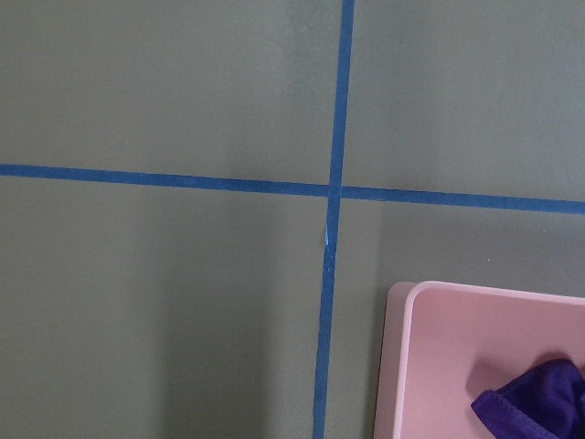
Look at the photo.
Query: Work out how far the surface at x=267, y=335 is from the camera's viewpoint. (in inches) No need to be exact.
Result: 14 in
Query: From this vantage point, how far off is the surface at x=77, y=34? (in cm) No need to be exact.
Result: 36 cm
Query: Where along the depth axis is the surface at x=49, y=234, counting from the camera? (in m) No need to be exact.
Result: 0.36 m
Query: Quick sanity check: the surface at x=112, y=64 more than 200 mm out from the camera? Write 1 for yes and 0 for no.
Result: 1
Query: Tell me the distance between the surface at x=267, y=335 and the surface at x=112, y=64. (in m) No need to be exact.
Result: 0.26 m
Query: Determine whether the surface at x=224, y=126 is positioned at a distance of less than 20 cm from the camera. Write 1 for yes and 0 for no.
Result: 0
